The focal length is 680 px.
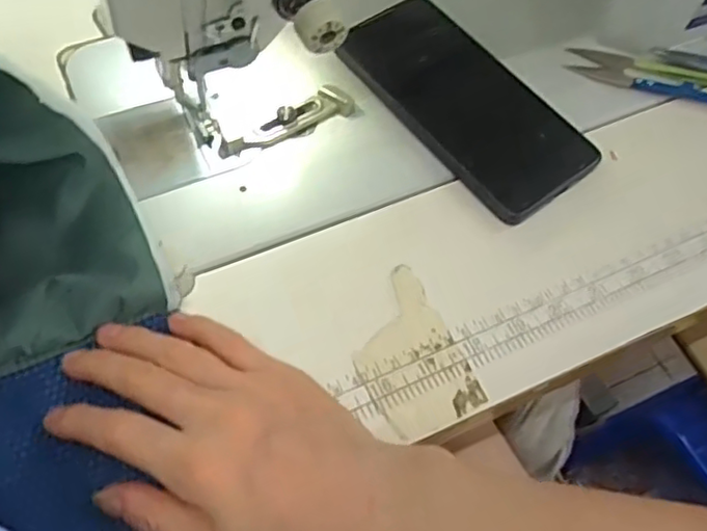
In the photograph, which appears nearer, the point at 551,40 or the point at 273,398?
the point at 273,398

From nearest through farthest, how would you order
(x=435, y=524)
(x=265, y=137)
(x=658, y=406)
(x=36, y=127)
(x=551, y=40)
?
1. (x=435, y=524)
2. (x=36, y=127)
3. (x=265, y=137)
4. (x=551, y=40)
5. (x=658, y=406)

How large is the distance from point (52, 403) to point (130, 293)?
60 millimetres

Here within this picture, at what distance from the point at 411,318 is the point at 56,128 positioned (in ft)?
0.647

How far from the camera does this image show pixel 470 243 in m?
0.368

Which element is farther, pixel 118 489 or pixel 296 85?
pixel 296 85

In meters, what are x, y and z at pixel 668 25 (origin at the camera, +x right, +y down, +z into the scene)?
(0.194, -0.149, 0.427)

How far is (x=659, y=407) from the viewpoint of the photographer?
0.612 m

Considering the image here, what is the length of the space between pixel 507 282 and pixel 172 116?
211 mm

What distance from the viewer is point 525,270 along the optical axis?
36.8 centimetres

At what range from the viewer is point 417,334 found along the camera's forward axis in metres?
0.345

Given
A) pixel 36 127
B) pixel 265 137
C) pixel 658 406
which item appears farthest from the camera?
pixel 658 406

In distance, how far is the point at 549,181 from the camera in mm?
392

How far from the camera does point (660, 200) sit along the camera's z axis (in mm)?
391

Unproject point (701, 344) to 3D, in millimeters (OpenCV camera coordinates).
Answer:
(297, 67, 603)

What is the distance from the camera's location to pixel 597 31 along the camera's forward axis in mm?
432

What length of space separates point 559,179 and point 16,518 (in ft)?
1.041

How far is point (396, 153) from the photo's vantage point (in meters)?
0.397

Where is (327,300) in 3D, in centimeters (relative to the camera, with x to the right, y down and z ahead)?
(-1.4, 1.8, 35.1)

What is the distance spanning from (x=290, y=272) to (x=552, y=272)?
0.459ft

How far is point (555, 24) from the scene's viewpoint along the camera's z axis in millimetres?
442

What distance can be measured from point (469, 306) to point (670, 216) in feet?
0.440

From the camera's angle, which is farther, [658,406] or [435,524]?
[658,406]
